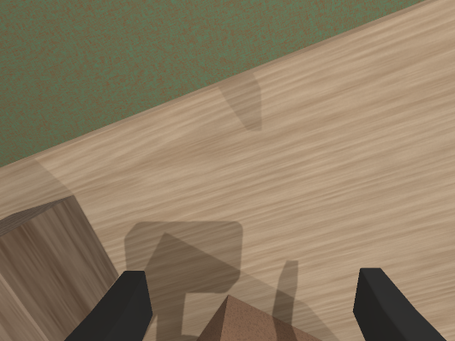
what's the side-to-side gap from the fingers to the block @ (37, 281)
(a) left 9.0 cm
(b) right 9.0 cm
(a)
Along the tool's pointing axis, how far past the tip is the spot at (444, 157)?
(a) 9.5 cm
(b) 5.7 cm
(c) 15.6 cm
(b)
At what distance from the camera does the block @ (37, 281) appear?
(a) 11.4 cm
(b) 6.5 cm
(a)
sideways and vertical correction to aim the gripper at the spot at (444, 157)?
(a) right 9.2 cm, then down 2.8 cm
(b) left 9.2 cm, then up 2.8 cm
(c) left 9.2 cm, then down 2.8 cm
(d) right 9.2 cm, then up 2.8 cm
(d)
At what distance from the camera does the spot at (92, 248) appear?
(a) 29.9 cm
(b) 60.5 cm
(c) 14.8 cm
(c)
